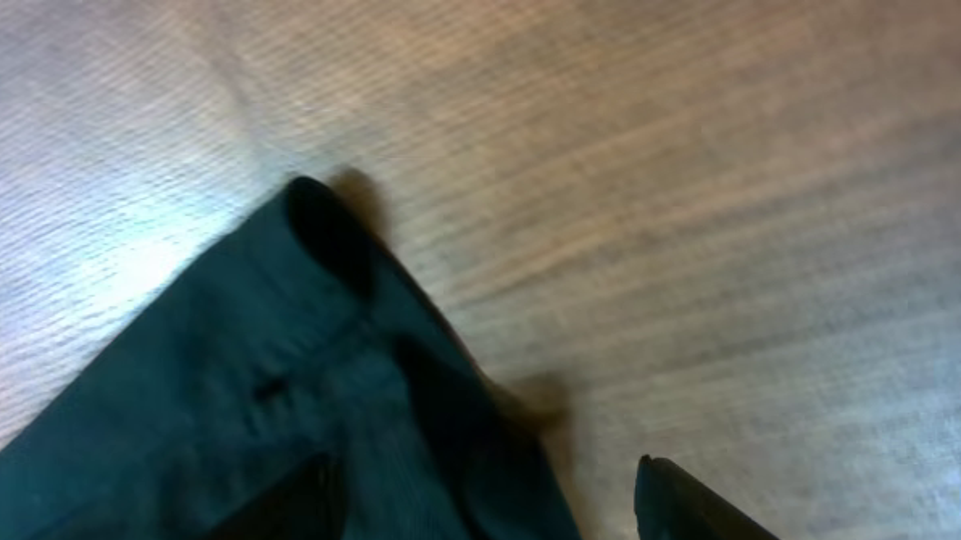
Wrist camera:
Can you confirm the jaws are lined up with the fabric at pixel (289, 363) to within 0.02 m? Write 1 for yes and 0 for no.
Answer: 0
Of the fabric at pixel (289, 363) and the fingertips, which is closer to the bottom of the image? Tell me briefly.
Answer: The fingertips are closer to the bottom edge than the fabric at pixel (289, 363).
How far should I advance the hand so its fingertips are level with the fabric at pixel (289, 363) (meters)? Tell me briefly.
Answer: Roughly 0.044 m.
